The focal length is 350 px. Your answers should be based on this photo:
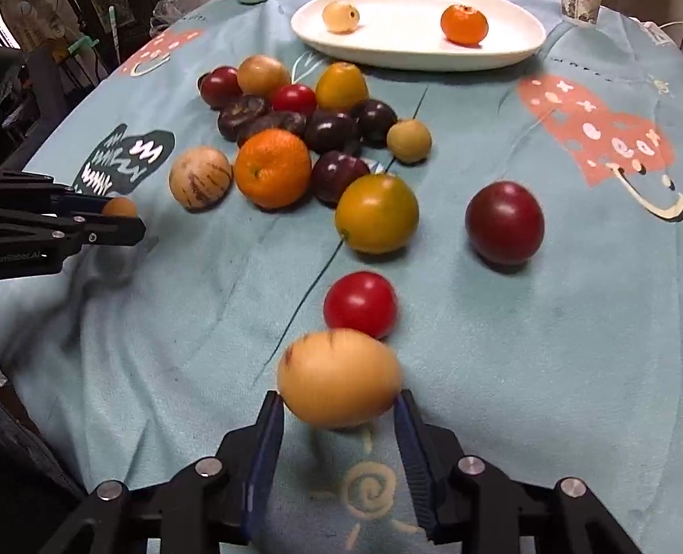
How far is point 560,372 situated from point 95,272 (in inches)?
11.27

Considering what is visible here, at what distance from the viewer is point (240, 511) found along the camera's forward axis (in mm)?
61

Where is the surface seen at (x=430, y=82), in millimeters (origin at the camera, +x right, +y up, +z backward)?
(69, 155, -239)

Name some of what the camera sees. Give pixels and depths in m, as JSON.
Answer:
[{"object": "small brown fruit", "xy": [120, 206], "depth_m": 0.183}, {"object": "pale yellow fruit", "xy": [339, 379], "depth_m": 0.106}, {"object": "red tomato", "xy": [361, 305], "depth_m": 0.139}]

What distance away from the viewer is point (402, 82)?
24.2 centimetres

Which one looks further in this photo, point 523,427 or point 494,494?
point 523,427

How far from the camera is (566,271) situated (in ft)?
0.51

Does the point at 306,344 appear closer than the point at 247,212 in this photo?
Yes

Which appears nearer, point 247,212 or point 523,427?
point 523,427

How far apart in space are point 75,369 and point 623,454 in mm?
307

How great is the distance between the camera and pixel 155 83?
0.33 m

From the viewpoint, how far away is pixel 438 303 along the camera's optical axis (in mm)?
159

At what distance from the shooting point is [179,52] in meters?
0.37

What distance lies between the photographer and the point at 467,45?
0.866ft

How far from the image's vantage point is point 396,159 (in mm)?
208

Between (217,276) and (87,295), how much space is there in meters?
0.11

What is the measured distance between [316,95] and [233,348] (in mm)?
175

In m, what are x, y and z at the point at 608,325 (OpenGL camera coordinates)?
(0.135, -0.021, -0.138)
